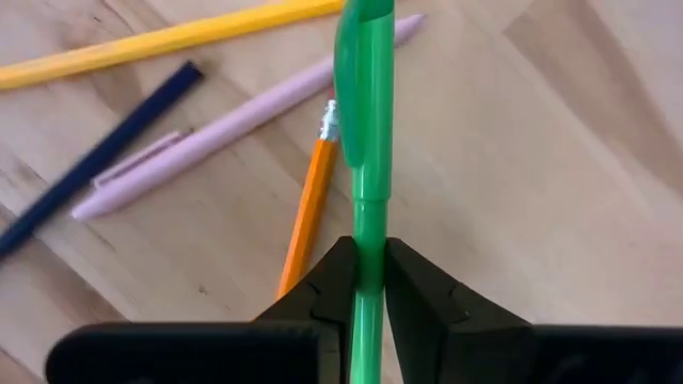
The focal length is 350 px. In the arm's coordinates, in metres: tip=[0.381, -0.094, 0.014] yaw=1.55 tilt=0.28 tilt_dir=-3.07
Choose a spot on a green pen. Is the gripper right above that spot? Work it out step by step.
Green pen: pixel (363, 127)
Going straight down, the gripper lands at: (371, 237)
Error right in the image ≈ -0.004 m
Error up in the image ≈ 0.038 m
Image right, in the arm's axes = (cos(yaw), sin(yaw)) = (cos(1.55), sin(1.55)) = (0.021, 1.000)
Image up, in the arm's axes = (-sin(yaw), cos(yaw)) = (-1.000, 0.021)
Move = error right × image right + error up × image up = -0.004 × (0.021, 1.000) + 0.038 × (-1.000, 0.021) = (-0.038, -0.003) m
Goal = tip + move = (0.381, -0.094) + (-0.038, -0.003) = (0.343, -0.097) m
Distance to move = √((-0.038)² + (-0.003)²) = 0.038 m
Lined up (within 0.02 m)? 0.038 ≥ 0.02, so no
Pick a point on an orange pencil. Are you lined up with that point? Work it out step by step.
Orange pencil: pixel (310, 208)
Going straight down, the gripper lands at: (371, 237)
Error right in the image ≈ -0.023 m
Error up in the image ≈ 0.013 m
Image right, in the arm's axes = (cos(yaw), sin(yaw)) = (cos(1.55), sin(1.55)) = (0.021, 1.000)
Image up, in the arm's axes = (-sin(yaw), cos(yaw)) = (-1.000, 0.021)
Move = error right × image right + error up × image up = -0.023 × (0.021, 1.000) + 0.013 × (-1.000, 0.021) = (-0.013, -0.023) m
Goal = tip + move = (0.381, -0.094) + (-0.013, -0.023) = (0.368, -0.117) m
Distance to move = √((-0.013)² + (-0.023)²) = 0.026 m
Lined up (within 0.02 m)? 0.026 ≥ 0.02, so no
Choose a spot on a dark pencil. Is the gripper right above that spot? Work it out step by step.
Dark pencil: pixel (101, 161)
Going straight down, the gripper lands at: (371, 237)
Error right in the image ≈ -0.105 m
Error up in the image ≈ 0.031 m
Image right, in the arm's axes = (cos(yaw), sin(yaw)) = (cos(1.55), sin(1.55)) = (0.021, 1.000)
Image up, in the arm's axes = (-sin(yaw), cos(yaw)) = (-1.000, 0.021)
Move = error right × image right + error up × image up = -0.105 × (0.021, 1.000) + 0.031 × (-1.000, 0.021) = (-0.033, -0.104) m
Goal = tip + move = (0.381, -0.094) + (-0.033, -0.104) = (0.348, -0.198) m
Distance to move = √((-0.033)² + (-0.104)²) = 0.109 m
Lined up (within 0.02 m)? 0.109 ≥ 0.02, so no
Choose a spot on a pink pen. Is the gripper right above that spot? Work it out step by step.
Pink pen: pixel (235, 123)
Going straight down, the gripper lands at: (371, 237)
Error right in the image ≈ -0.052 m
Error up in the image ≈ 0.045 m
Image right, in the arm's axes = (cos(yaw), sin(yaw)) = (cos(1.55), sin(1.55)) = (0.021, 1.000)
Image up, in the arm's axes = (-sin(yaw), cos(yaw)) = (-1.000, 0.021)
Move = error right × image right + error up × image up = -0.052 × (0.021, 1.000) + 0.045 × (-1.000, 0.021) = (-0.046, -0.051) m
Goal = tip + move = (0.381, -0.094) + (-0.046, -0.051) = (0.335, -0.145) m
Distance to move = √((-0.046)² + (-0.051)²) = 0.069 m
Lined up (within 0.02 m)? 0.069 ≥ 0.02, so no
